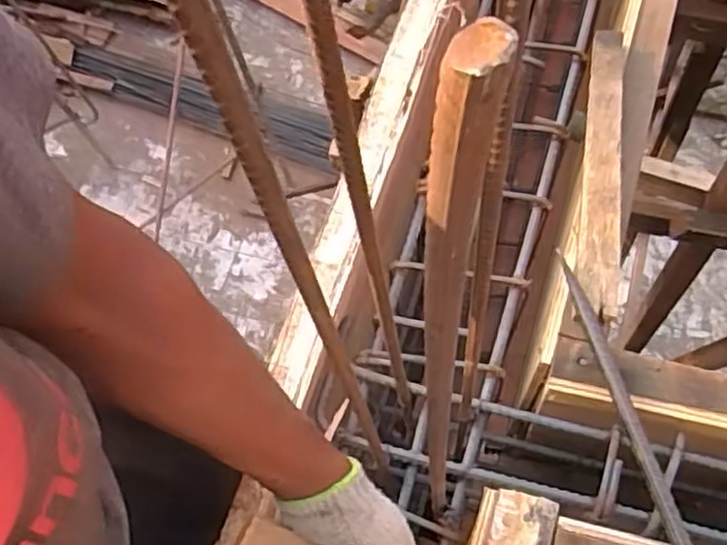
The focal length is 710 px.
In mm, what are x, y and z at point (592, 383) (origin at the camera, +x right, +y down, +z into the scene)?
(218, 105, 650)

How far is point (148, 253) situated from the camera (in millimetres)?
394

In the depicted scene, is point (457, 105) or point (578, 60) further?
point (578, 60)

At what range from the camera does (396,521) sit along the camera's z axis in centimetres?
52.1

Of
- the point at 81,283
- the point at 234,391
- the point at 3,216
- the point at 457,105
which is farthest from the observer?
the point at 234,391

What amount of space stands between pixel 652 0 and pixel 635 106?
0.15m

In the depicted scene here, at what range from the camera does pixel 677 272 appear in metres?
1.37

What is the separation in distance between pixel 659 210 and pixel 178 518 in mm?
1055

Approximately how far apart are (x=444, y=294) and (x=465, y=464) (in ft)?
1.65

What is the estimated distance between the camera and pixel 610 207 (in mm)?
702

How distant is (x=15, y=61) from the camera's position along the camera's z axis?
320 millimetres

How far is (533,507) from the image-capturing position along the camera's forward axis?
606 mm

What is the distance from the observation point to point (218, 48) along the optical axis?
19.3 cm

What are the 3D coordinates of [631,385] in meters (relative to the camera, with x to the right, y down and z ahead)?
(0.254, 0.107, 0.643)

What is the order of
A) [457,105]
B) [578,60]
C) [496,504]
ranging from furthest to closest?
[578,60]
[496,504]
[457,105]

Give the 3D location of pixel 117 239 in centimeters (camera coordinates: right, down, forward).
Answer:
(-12.6, -1.6, 38.5)

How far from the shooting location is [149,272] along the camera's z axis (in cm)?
39.5

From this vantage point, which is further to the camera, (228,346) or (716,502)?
(716,502)

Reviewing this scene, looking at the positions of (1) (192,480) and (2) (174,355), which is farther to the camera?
(1) (192,480)

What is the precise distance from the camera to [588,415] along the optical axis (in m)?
0.68

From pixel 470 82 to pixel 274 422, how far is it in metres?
0.39

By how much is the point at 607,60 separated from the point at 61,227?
0.64 metres

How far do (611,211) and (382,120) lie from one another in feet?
0.85
